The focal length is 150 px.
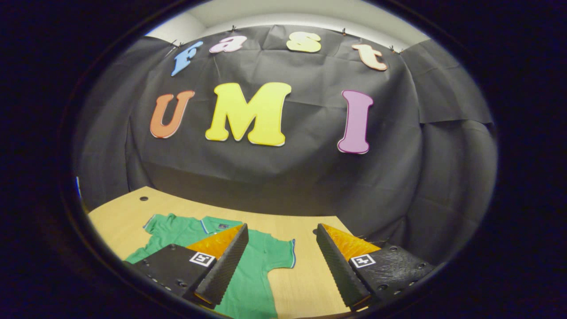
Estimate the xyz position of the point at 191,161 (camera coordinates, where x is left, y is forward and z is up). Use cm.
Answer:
(42.2, 53.9, 0.8)

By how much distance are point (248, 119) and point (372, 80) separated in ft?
2.204

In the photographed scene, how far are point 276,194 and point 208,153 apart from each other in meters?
0.353

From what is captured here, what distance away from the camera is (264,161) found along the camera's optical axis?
0.548m

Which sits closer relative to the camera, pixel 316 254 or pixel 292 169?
pixel 316 254

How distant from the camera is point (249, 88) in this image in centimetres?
53.2

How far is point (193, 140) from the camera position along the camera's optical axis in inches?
21.12

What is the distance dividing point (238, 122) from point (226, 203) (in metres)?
0.410

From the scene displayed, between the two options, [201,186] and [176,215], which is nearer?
[176,215]

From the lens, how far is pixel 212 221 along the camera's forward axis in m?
0.455

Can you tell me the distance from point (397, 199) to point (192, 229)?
35.48 inches

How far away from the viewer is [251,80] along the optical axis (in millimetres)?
527

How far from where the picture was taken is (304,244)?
1.365 feet

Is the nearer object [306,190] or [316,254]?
[316,254]

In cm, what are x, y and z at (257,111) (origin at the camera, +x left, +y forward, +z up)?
(11.0, 53.8, 24.0)

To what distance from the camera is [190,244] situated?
0.294 m

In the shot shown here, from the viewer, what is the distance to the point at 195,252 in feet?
0.206

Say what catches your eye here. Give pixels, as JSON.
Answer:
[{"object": "shirt", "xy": [252, 274]}]
